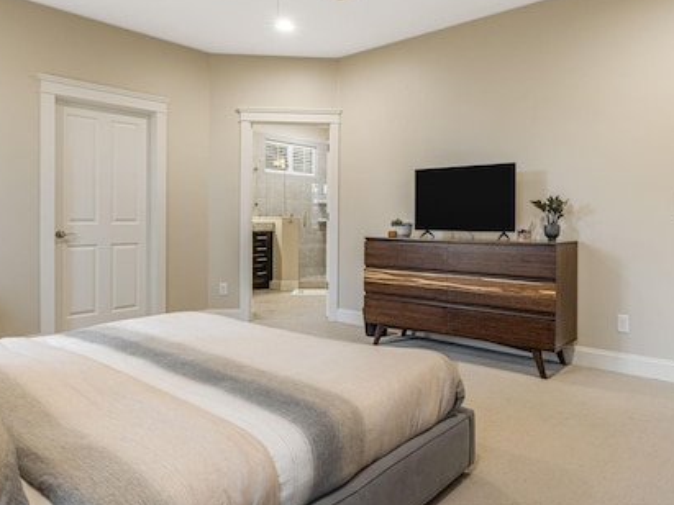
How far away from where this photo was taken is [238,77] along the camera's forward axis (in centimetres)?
520

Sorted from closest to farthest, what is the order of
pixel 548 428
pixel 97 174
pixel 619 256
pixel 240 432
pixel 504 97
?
pixel 240 432 → pixel 548 428 → pixel 619 256 → pixel 504 97 → pixel 97 174

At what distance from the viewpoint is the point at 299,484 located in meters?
1.29

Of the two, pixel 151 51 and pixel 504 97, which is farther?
pixel 151 51

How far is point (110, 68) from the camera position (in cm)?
457

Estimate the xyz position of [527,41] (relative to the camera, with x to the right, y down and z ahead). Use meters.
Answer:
(1.52, -1.67, 3.70)

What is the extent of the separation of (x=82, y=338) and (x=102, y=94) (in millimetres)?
2946

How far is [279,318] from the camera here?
5.55 meters

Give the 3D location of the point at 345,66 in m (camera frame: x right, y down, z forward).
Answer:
(0.11, -1.95, 5.11)

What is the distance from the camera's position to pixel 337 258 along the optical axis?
5241mm

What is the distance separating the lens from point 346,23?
166 inches

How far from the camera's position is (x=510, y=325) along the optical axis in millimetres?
3345

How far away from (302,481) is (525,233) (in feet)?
9.55

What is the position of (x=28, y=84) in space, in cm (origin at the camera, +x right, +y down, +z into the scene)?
(-239, -133, 415)

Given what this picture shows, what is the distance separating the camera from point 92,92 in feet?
14.6

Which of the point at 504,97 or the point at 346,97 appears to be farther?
the point at 346,97

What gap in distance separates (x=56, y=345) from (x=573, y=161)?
3354mm

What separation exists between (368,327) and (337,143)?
1977 mm

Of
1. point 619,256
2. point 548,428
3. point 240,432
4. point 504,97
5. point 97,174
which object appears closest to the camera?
point 240,432

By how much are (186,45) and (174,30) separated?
1.31 ft

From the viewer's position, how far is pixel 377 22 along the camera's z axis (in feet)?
13.6

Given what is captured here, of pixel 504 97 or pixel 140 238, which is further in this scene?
pixel 140 238

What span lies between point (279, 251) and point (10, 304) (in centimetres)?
420
